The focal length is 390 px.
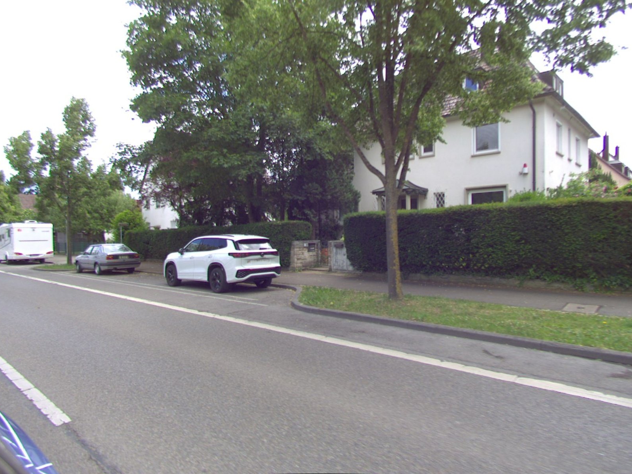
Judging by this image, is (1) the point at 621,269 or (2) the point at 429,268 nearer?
(1) the point at 621,269

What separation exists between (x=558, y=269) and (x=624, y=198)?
1978mm

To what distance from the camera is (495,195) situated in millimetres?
20070

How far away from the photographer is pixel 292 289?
11.7 m

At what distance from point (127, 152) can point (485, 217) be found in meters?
15.3

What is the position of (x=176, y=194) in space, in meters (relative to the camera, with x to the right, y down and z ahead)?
(-8.57, -2.54, 24.51)

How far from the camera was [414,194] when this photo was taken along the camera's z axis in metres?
19.2

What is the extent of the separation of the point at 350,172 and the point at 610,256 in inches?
479

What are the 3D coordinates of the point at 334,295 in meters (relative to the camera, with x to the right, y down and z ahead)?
(0.47, 1.41, 9.70)

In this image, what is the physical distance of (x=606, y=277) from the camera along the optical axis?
339 inches

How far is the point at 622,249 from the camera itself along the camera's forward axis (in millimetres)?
8151

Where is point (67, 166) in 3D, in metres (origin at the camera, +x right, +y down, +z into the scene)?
(-12.61, -3.45, 20.29)

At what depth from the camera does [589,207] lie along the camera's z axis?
838 cm

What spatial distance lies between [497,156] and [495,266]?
8199 millimetres

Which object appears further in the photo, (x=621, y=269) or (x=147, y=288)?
(x=147, y=288)

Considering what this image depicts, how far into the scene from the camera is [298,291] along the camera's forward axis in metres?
11.1

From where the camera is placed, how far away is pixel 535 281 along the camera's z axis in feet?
31.3

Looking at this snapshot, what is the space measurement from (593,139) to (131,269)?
25704 millimetres

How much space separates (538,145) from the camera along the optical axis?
617 inches

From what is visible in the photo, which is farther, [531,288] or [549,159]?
[549,159]

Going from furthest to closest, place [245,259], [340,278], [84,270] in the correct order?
[84,270] > [340,278] > [245,259]

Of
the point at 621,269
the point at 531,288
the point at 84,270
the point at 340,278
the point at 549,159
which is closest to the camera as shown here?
the point at 621,269

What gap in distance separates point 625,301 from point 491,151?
10.7 meters
